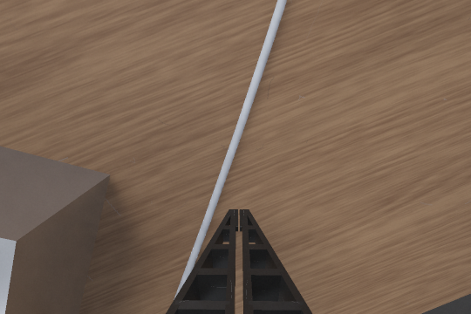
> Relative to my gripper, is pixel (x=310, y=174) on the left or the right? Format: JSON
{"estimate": "right"}
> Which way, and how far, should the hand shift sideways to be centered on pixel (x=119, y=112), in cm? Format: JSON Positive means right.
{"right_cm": -7.5}
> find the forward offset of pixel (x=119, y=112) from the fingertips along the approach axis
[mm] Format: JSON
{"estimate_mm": 26}
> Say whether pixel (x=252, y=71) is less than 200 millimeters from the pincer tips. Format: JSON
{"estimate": true}
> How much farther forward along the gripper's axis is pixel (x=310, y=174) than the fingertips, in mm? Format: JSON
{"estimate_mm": 29}
